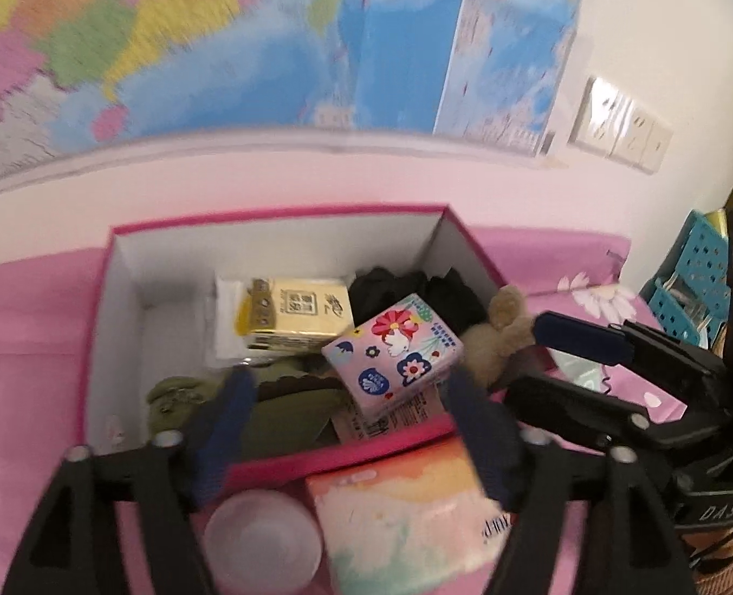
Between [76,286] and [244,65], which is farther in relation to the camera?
[76,286]

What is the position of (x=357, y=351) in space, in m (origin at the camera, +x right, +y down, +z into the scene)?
(-0.005, 0.032, 0.199)

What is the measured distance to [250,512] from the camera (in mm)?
94

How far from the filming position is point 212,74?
0.587 ft

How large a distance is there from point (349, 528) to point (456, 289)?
6.81 inches

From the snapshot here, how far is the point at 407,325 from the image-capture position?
0.206 m

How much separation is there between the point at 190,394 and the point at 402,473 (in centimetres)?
12.6

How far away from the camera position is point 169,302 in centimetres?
25.7

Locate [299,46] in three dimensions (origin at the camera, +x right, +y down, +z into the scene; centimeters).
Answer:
(-4.5, -17.6, 18.2)

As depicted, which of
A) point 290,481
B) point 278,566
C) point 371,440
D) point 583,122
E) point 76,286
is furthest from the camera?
point 583,122

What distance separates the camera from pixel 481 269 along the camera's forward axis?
0.253 meters

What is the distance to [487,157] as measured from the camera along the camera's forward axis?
29.4cm

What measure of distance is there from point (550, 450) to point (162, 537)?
87mm

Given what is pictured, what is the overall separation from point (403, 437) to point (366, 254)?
0.177m

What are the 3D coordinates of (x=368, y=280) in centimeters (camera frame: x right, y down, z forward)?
(0.1, -1.3, 25.2)

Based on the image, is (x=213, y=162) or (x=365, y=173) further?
(x=365, y=173)

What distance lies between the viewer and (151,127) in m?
0.191

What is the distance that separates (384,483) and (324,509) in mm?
36

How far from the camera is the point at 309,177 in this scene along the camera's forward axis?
0.267 m

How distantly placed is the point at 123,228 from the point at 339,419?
201 mm

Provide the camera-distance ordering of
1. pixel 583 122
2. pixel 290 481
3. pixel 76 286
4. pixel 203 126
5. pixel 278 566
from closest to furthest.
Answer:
pixel 278 566 < pixel 290 481 < pixel 203 126 < pixel 76 286 < pixel 583 122

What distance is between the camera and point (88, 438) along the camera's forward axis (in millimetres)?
109

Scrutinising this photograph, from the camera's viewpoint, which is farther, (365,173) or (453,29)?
(365,173)
